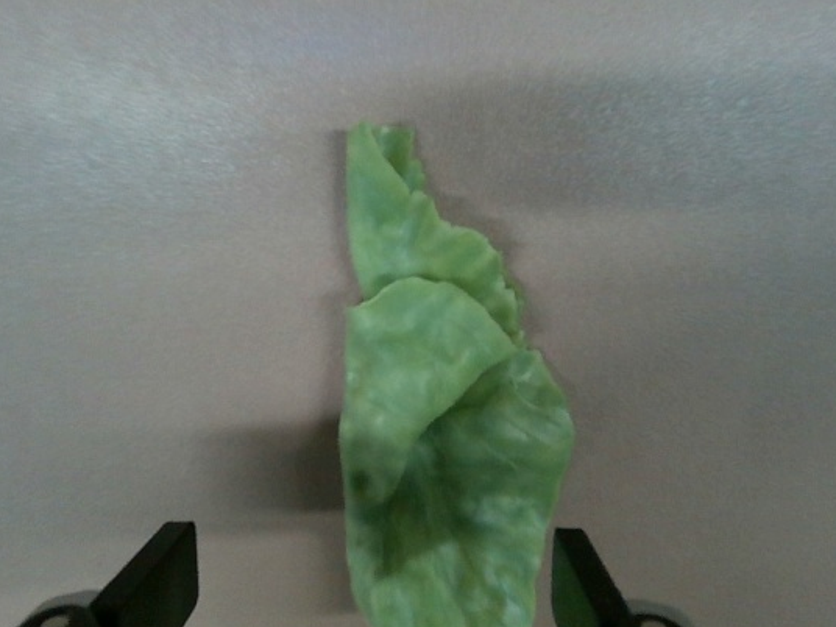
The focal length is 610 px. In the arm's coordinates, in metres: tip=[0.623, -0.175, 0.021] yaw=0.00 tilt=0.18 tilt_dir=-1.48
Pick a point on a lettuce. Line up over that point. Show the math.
Lettuce: pixel (456, 423)
Where the gripper would land: (375, 556)
Gap right in the image ≈ 0.023 m
Gap up in the image ≈ 0.034 m
Image right, in the arm's axes = (cos(yaw), sin(yaw)) = (cos(0.00), sin(0.00)) = (1.000, 0.000)
Image up, in the arm's axes = (-sin(yaw), cos(yaw)) = (0.000, 1.000)
Move = gap right · image right + gap up · image up = 0.023 · (1.000, 0.000) + 0.034 · (0.000, 1.000) = (0.023, 0.034) m
Goal = tip + move = (0.623, -0.175) + (0.023, 0.034) = (0.646, -0.141) m
Distance to move = √(0.023² + 0.034²) = 0.041 m
Lined up already (within 0.02 m)? 0.041 ≥ 0.02, so no
